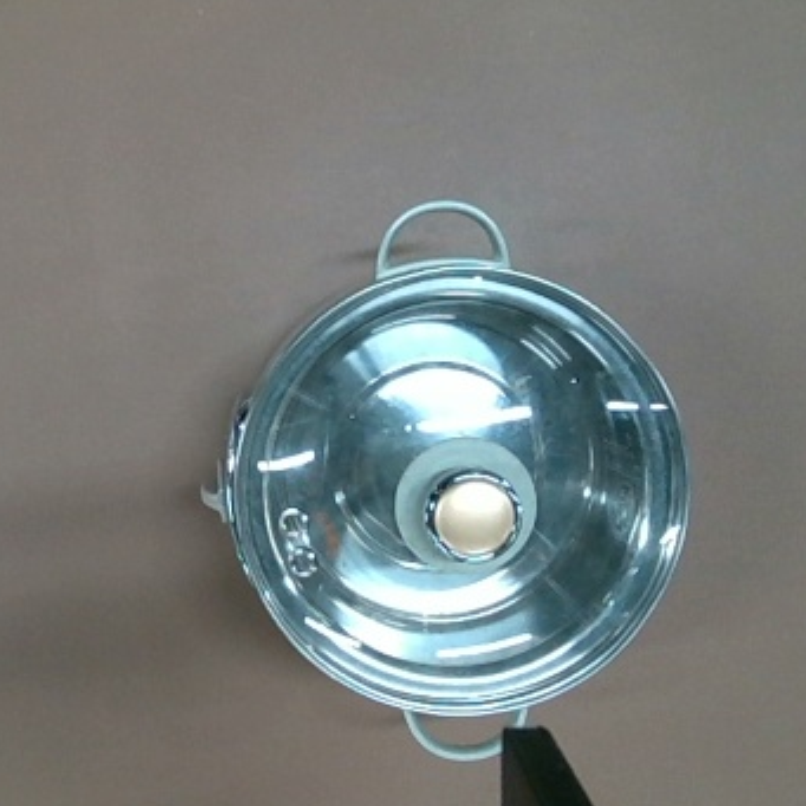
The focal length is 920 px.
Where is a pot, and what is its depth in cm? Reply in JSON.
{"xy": [469, 511], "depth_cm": 42.1}
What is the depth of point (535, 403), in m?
0.555
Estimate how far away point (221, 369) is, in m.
0.617
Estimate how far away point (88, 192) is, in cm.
61.0
